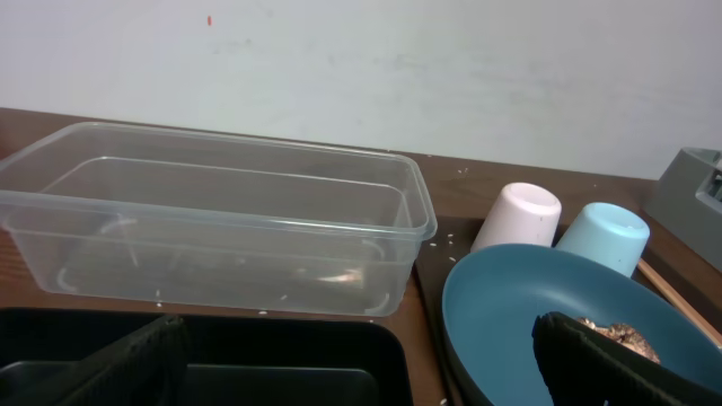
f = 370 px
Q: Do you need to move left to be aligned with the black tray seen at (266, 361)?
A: yes
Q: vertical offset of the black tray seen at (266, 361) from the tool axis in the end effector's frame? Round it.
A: down: 6 inches
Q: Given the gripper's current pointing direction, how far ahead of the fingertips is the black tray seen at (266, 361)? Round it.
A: about 4 inches
